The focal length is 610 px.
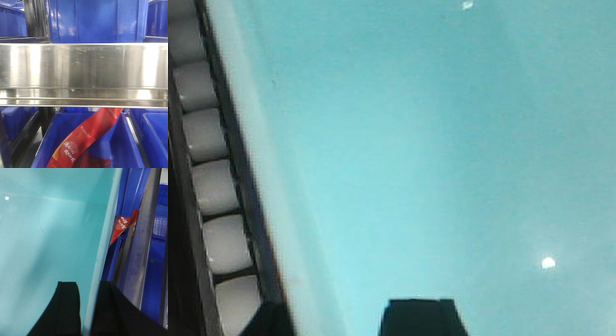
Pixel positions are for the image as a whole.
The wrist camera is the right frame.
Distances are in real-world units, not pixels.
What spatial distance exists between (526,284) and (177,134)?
23.1cm

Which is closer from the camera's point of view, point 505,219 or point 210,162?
point 505,219

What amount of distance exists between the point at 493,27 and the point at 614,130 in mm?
53

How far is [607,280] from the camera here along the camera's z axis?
201mm

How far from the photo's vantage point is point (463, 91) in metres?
0.209

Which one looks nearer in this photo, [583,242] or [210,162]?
[583,242]

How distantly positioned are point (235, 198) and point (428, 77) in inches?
6.52

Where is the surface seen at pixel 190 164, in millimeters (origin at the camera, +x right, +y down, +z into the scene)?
(-115, -2, 343)

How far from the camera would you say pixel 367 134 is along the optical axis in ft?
0.707

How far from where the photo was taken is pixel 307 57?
22.1 cm

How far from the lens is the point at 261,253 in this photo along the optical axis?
319 mm

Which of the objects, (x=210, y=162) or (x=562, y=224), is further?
(x=210, y=162)

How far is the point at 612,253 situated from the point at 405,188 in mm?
69

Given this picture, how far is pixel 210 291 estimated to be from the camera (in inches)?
12.60

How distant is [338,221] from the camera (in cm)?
21.8

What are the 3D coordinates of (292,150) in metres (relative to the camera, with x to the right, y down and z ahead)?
(-0.038, -0.007, 0.228)

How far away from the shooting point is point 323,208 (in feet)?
0.719

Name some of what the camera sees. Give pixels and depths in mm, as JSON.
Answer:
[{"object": "blue bin", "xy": [498, 119], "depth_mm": 208}]
